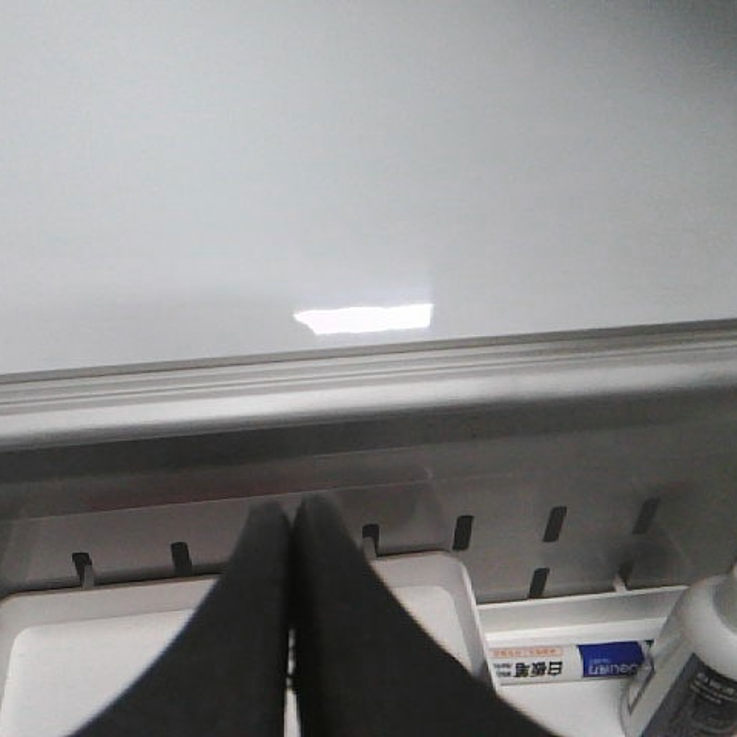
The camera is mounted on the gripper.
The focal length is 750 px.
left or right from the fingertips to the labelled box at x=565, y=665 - right
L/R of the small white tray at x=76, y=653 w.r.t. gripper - left
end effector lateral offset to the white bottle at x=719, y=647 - right 148mm
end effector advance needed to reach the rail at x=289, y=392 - 95mm
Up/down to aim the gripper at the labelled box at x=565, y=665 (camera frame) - down
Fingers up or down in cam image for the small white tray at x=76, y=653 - down
